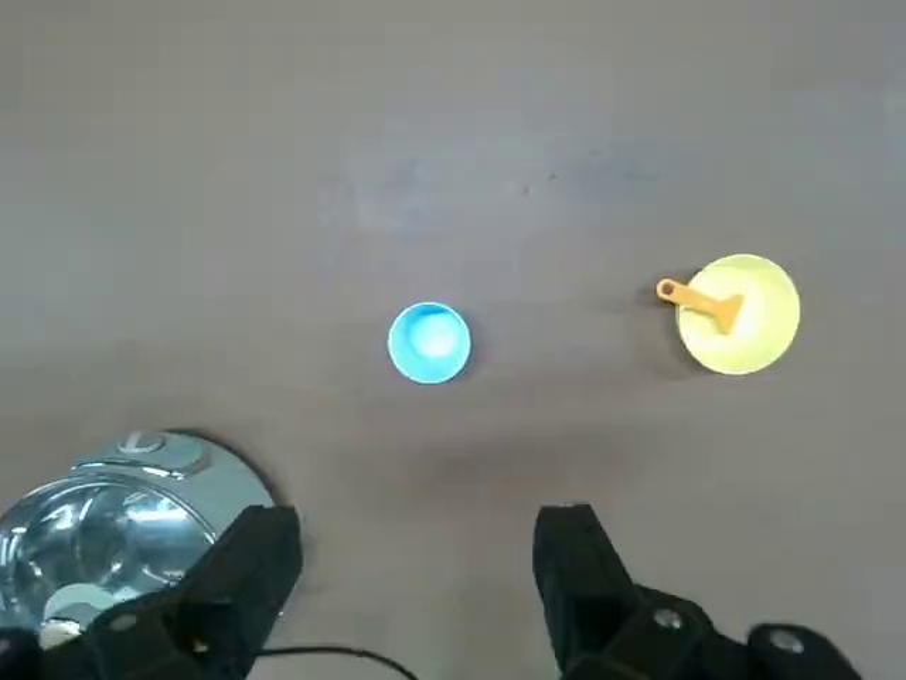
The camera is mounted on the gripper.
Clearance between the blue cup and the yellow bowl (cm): 20.7
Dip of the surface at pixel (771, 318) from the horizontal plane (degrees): 70
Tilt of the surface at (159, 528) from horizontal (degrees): 5
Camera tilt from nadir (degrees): 7
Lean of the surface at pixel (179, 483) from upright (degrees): 12
